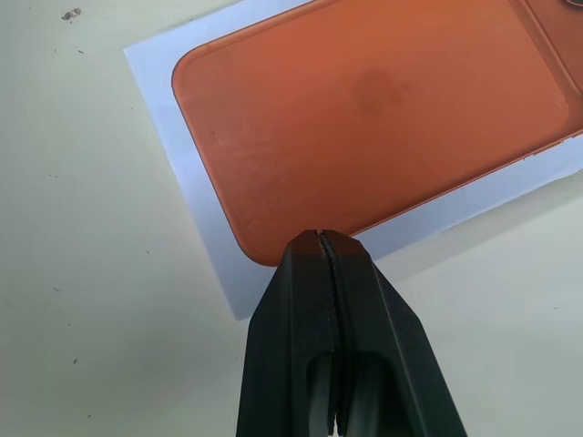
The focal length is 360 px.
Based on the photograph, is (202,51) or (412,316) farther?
(202,51)

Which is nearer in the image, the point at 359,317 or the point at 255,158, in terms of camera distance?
the point at 359,317

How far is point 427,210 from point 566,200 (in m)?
0.055

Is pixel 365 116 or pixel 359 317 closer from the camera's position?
pixel 359 317

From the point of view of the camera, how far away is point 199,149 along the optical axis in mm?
118

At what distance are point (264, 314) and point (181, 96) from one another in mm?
86

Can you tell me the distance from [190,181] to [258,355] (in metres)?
0.073

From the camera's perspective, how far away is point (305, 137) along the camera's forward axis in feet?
0.379

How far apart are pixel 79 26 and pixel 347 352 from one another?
15.0 centimetres

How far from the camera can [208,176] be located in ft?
0.380

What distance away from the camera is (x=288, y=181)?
4.43 inches

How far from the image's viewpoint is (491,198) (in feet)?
0.391

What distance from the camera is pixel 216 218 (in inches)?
4.48

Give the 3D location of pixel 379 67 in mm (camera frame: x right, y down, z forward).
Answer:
(31, -51, 121)

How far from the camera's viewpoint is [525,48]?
0.127 metres

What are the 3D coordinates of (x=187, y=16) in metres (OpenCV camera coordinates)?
(-0.037, -0.075, 0.131)

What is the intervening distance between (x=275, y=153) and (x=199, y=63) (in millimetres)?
42

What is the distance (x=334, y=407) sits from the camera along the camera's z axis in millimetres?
63

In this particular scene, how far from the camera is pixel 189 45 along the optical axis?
12.7 centimetres

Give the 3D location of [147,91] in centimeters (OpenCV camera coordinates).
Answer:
(-5.0, -4.5, 12.7)
